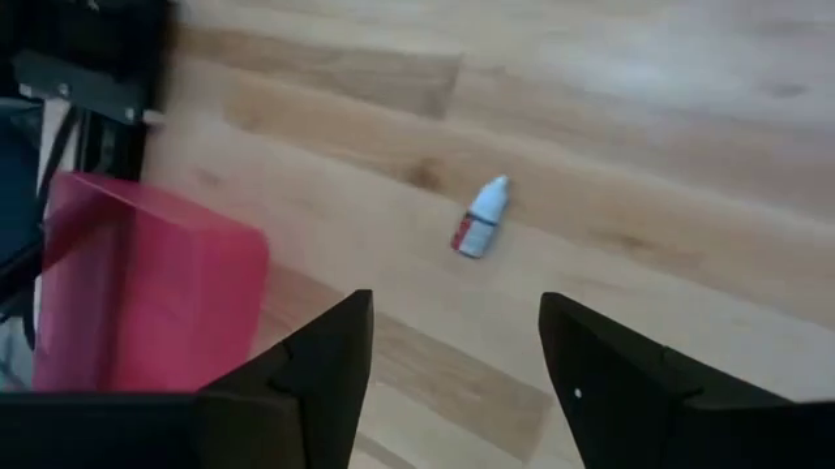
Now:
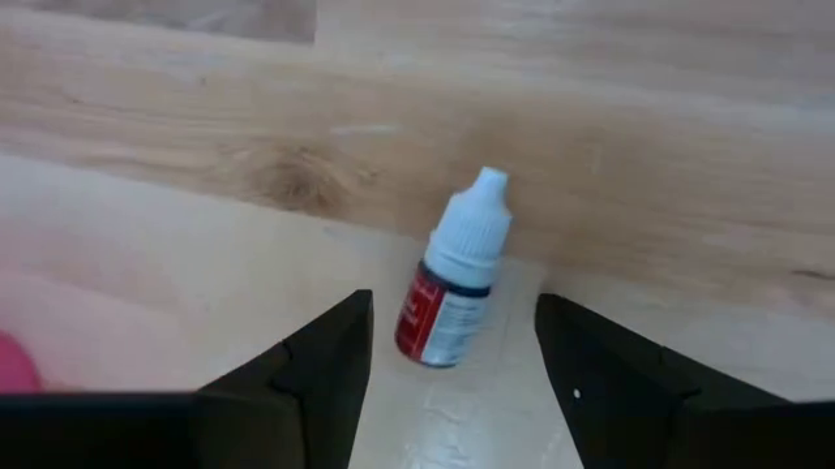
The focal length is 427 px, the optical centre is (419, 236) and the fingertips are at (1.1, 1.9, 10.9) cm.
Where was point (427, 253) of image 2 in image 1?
[470, 204]
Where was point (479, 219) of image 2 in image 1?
[495, 195]
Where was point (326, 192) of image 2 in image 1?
[435, 180]
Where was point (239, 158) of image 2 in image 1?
[400, 161]
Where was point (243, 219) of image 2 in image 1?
[395, 188]
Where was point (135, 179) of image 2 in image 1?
[351, 164]
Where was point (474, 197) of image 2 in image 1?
[494, 187]
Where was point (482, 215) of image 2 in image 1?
[496, 194]
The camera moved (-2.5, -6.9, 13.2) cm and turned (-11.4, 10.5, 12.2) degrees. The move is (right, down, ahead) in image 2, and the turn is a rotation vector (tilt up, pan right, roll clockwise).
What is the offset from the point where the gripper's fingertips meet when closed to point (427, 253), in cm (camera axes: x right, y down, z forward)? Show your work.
In image 1: (470, 204)
Lens distortion: small
Without the rotation = (470, 204) rotated by (11.4, -10.5, -12.2) degrees = (375, 115)
Parallax in y = 115 - 253 = -138 px
Pixels from centre = 115 - 236 = -121 px
Depth = (focal length * move down - pixels from centre * move ahead) / parallax = (427 * (-6.9) - (-121) * 13.2) / (-138) = (-2946.3 - (-1597.2)) / (-138) = -1349.1 / (-138) = 9.8 cm
Right of the camera = (x - centre x) * depth / focal length = (427 - 419) * 9.8 / 427 = 0.2 cm
Down from the camera = (y - centre y) * depth / focal length = (253 - 236) * 9.8 / 427 = 0.4 cm
From the fingertips = (right, down, depth) - fingertips = (0.2, 0.4, 9.8) - (1.1, 1.9, 10.9) = (-0.9, -1.5, -1.1) cm
Would the fingertips close on that exact spot? maybe
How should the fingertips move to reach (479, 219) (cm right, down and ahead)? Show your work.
In image 1: (495, 195)
Lens distortion: small
Without the rotation = (495, 195) rotated by (11.4, -10.5, -12.2) degrees = (398, 101)
Parallax in y = 101 - 219 = -118 px
Pixels from centre = 101 - 236 = -135 px
Depth = (focal length * move down - pixels from centre * move ahead) / parallax = (427 * (-6.9) - (-135) * 13.2) / (-118) = (-2946.3 - (-1782)) / (-118) = -1164.3 / (-118) = 9.9 cm
Right of the camera = (x - centre x) * depth / focal length = (479 - 419) * 9.9 / 427 = 1.4 cm
Down from the camera = (y - centre y) * depth / focal length = (219 - 236) * 9.9 / 427 = -0.4 cm
From the fingertips = (right, down, depth) - fingertips = (1.4, -0.4, 9.9) - (1.1, 1.9, 10.9) = (0.3, -2.3, -1.0) cm
Would the fingertips close on that exact spot? no
